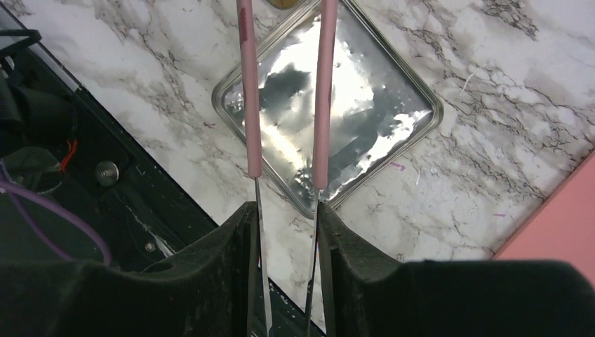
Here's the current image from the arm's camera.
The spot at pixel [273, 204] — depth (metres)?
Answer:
around 0.345 metres
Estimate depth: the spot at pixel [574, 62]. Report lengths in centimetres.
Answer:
around 30.0 centimetres
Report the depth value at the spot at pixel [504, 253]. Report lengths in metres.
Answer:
around 0.316 metres
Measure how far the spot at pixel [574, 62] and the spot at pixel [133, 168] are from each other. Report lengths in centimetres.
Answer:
around 48.6 centimetres
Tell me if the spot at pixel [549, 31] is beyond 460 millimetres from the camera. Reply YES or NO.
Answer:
NO
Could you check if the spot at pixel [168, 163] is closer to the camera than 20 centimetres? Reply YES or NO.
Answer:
NO
